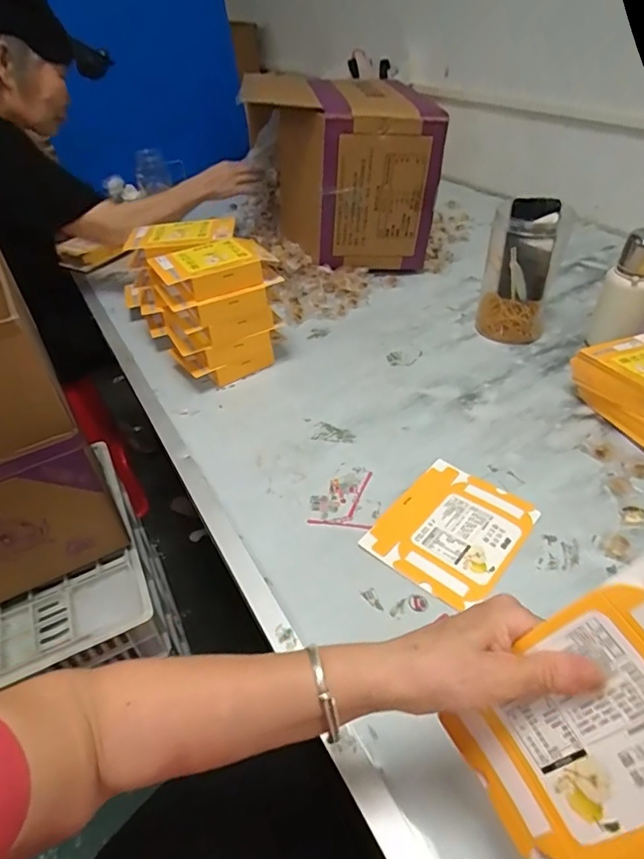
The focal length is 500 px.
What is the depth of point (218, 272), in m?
0.721
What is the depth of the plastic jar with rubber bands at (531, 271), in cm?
82.5
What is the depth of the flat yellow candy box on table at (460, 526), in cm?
56.7
